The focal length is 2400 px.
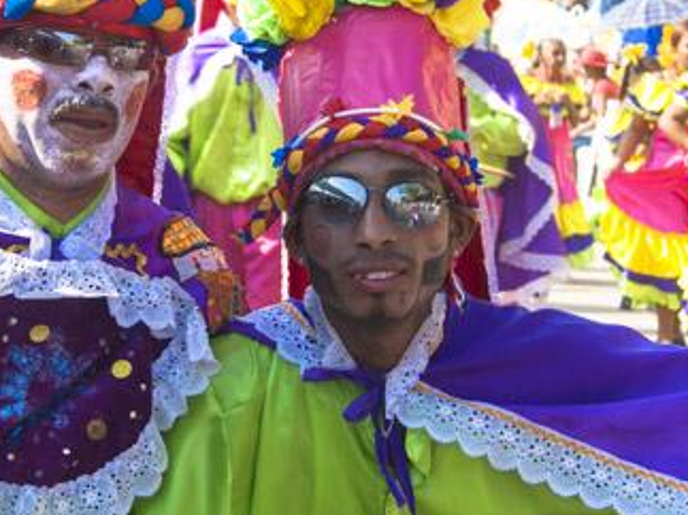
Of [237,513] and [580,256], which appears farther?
[580,256]

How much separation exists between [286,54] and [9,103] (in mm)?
2234

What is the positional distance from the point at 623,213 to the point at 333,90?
25.0 feet

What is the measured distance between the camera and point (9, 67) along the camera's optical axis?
3684 mm

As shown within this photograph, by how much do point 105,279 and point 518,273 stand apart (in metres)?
4.62

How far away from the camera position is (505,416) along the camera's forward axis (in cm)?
387

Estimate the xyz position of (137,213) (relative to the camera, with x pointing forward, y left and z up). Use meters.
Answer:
(3.87, 0.33, 0.07)

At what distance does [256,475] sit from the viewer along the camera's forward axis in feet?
12.5

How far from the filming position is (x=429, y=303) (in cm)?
394

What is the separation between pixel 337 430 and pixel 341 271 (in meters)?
0.25

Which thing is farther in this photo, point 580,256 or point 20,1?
point 580,256

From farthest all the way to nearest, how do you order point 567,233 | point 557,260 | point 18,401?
point 567,233, point 557,260, point 18,401

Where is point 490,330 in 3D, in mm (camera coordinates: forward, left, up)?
(3994, -245, -122)

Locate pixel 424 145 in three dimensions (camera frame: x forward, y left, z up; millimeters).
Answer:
(3881, -131, 181)

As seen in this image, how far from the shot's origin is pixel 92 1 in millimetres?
3653

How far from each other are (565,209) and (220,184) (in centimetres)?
665

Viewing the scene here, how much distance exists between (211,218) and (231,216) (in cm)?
6

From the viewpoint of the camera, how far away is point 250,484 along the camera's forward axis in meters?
3.80

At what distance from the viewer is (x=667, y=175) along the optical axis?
42.6 feet

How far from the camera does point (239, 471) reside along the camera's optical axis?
3785 mm

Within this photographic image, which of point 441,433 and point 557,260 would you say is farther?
point 557,260

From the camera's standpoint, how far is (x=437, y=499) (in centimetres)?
383

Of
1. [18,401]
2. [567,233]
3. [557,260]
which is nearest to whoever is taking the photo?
[18,401]
